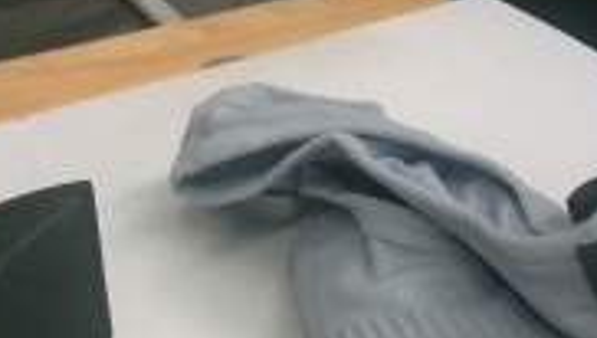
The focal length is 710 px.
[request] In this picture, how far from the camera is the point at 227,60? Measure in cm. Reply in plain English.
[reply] Maybe 52.4 cm.
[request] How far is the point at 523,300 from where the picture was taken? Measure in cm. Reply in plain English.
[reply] 24.0 cm or so.
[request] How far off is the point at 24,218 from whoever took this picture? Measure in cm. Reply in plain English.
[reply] Its depth is about 8.0 cm.
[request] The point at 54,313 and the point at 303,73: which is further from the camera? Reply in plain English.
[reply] The point at 303,73, I'd say.
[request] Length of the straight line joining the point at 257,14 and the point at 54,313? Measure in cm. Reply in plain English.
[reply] roughly 52.6 cm
